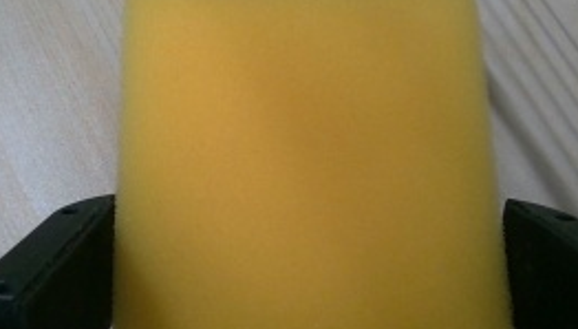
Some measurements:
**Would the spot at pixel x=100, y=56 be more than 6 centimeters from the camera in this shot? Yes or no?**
yes

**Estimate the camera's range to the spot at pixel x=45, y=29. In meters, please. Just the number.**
0.124

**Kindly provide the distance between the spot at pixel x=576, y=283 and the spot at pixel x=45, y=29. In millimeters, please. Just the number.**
130

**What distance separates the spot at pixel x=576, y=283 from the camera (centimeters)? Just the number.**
7.3

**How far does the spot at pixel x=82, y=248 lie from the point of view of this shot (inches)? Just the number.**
2.9

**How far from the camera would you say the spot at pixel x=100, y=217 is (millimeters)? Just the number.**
81

